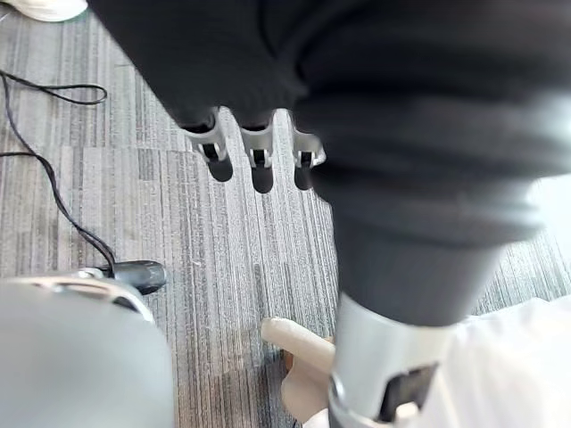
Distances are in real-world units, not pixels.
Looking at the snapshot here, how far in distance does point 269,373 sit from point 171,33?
0.62 meters

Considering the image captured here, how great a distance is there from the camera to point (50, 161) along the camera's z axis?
1.697 feet

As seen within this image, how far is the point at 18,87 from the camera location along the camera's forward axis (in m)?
0.52

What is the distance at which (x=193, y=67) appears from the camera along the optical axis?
0.07m

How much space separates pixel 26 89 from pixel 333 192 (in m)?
0.76

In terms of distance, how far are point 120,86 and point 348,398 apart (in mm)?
725

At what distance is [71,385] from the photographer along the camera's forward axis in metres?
0.16

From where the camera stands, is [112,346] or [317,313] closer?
[112,346]

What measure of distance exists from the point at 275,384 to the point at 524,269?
2.849ft

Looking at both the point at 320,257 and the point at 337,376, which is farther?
the point at 320,257

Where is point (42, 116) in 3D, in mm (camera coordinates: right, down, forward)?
(-494, -209, 527)

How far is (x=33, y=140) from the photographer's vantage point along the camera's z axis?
0.52 meters

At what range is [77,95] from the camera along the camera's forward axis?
555 mm

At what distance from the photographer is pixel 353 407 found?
0.09m

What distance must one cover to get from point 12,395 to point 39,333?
37mm

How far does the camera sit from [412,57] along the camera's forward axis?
0.04m

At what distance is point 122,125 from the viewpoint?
57.2 cm

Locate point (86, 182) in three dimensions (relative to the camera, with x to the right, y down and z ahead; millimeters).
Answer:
(-406, -79, 530)

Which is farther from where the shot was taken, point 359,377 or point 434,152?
point 359,377

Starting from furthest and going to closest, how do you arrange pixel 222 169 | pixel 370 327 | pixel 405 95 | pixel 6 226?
pixel 6 226, pixel 222 169, pixel 370 327, pixel 405 95

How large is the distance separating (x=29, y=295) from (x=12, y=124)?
53.2 centimetres

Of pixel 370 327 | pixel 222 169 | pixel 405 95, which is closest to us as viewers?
pixel 405 95

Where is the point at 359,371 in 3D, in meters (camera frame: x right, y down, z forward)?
(0.019, 0.043, 0.078)
